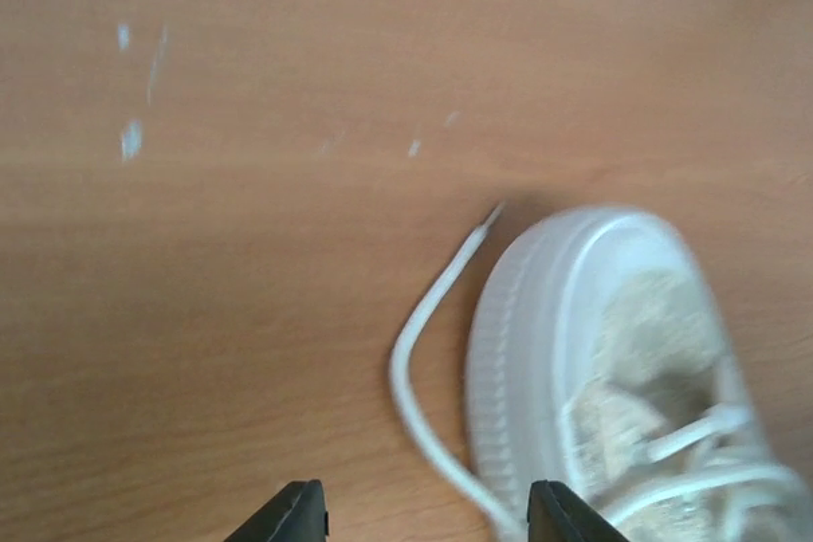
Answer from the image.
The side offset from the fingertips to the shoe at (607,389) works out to 5 cm to the right.
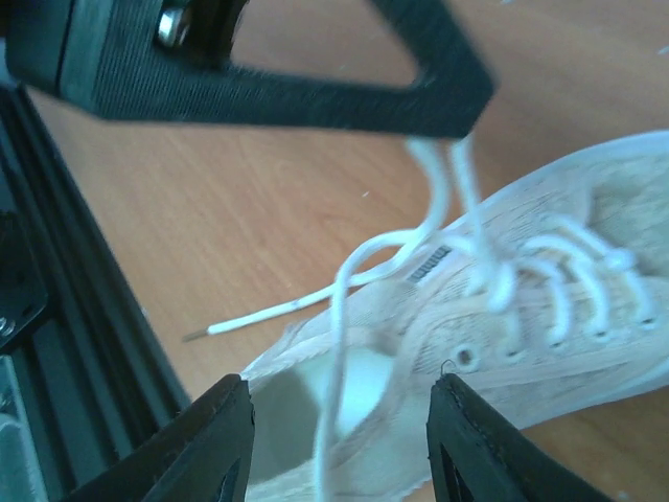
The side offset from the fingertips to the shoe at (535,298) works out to 6 cm to the right.
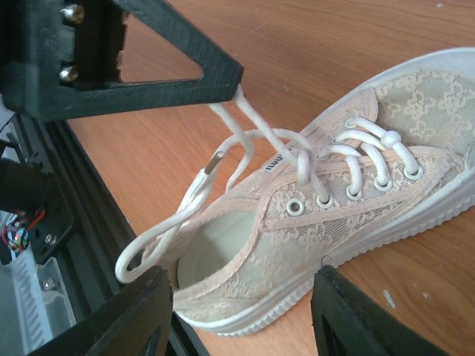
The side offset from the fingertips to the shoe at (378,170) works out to 7 cm to the right.
